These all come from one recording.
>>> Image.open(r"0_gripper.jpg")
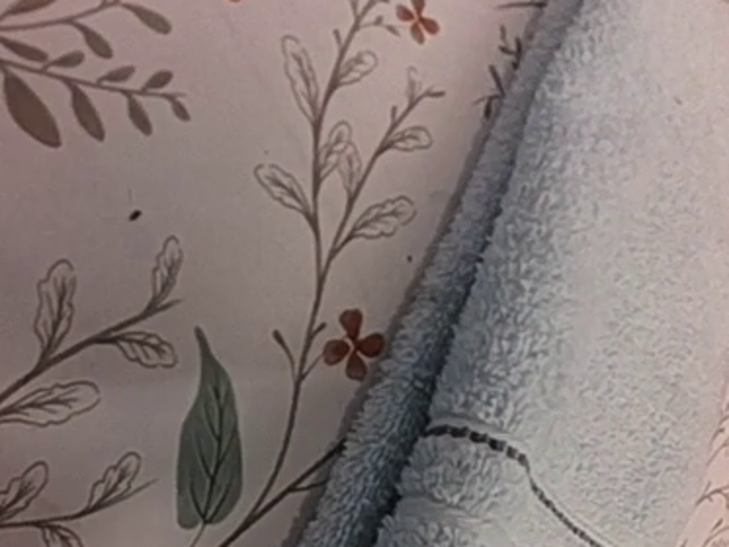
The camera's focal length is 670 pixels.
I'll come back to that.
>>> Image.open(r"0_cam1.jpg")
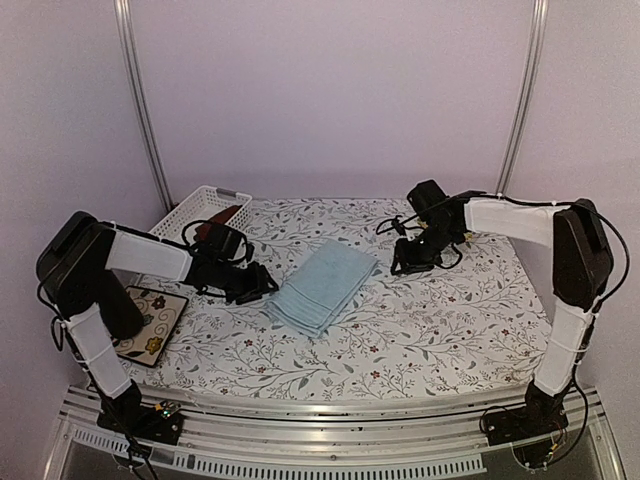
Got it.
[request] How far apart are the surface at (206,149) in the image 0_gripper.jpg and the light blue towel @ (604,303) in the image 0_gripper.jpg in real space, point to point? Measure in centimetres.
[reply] About 10.6 centimetres
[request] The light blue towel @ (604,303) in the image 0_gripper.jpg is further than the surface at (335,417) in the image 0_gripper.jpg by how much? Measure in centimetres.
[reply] About 3.4 centimetres
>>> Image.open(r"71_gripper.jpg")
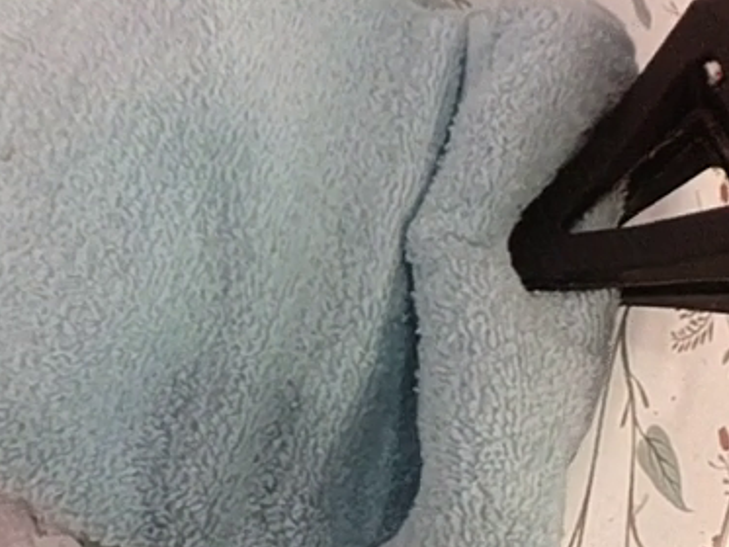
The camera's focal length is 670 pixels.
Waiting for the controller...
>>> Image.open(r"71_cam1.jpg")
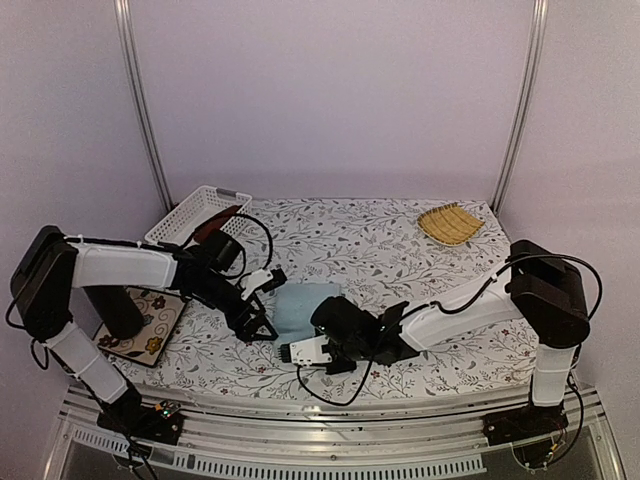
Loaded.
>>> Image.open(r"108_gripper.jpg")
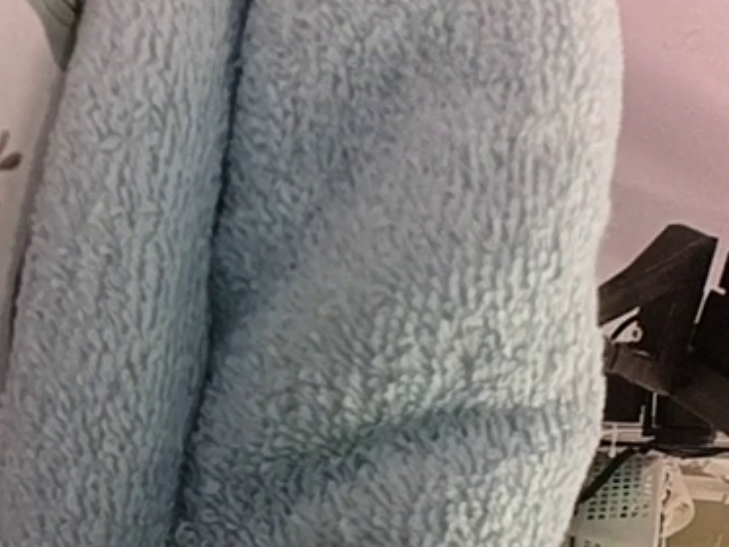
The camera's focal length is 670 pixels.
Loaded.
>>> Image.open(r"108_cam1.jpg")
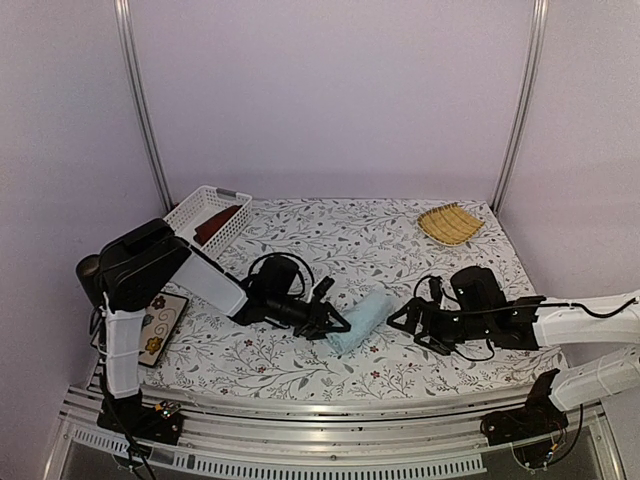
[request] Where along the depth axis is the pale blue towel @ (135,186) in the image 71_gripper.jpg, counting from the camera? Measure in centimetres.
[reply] About 13.3 centimetres
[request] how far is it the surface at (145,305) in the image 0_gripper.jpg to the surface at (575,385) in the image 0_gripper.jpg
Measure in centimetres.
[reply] About 10.0 centimetres
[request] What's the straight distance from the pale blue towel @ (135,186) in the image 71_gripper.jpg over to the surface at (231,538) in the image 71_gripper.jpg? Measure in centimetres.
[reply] About 7.6 centimetres
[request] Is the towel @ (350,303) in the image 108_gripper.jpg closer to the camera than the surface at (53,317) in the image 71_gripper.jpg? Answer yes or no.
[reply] Yes
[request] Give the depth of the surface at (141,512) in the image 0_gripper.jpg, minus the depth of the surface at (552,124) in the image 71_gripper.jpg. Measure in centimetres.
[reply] -4.3 centimetres
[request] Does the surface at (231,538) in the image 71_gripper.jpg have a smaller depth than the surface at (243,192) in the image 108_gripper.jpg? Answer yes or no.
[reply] No
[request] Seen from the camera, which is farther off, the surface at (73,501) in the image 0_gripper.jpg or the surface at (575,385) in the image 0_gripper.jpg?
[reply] The surface at (575,385) in the image 0_gripper.jpg
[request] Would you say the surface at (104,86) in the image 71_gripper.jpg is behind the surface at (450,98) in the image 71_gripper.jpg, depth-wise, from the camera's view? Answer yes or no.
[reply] No
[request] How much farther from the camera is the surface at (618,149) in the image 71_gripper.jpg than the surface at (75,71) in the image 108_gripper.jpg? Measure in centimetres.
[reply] 6.3 centimetres
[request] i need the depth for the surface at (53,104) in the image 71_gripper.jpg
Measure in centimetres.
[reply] About 12.9 centimetres
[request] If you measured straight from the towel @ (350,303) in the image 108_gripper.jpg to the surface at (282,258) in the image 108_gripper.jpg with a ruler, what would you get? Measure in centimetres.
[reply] About 1.4 centimetres
